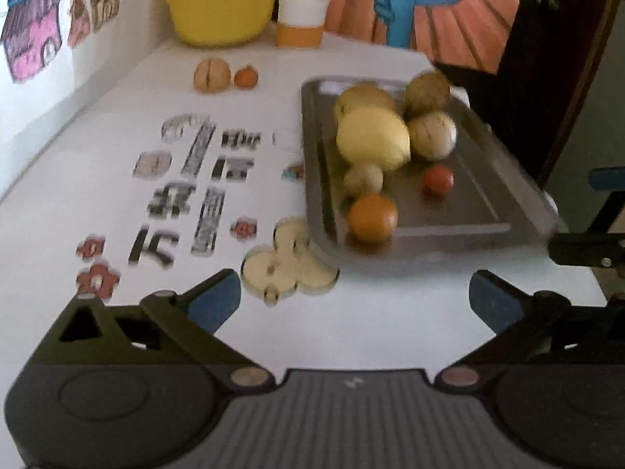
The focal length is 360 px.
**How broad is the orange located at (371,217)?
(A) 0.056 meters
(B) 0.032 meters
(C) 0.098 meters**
(B) 0.032 meters

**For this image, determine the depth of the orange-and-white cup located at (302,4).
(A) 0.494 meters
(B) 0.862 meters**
(A) 0.494 meters

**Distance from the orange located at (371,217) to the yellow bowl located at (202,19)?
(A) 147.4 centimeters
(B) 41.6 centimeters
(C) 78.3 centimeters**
(B) 41.6 centimeters

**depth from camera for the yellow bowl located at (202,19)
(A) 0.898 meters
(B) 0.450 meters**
(B) 0.450 meters

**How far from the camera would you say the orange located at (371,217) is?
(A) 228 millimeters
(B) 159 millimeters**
(A) 228 millimeters

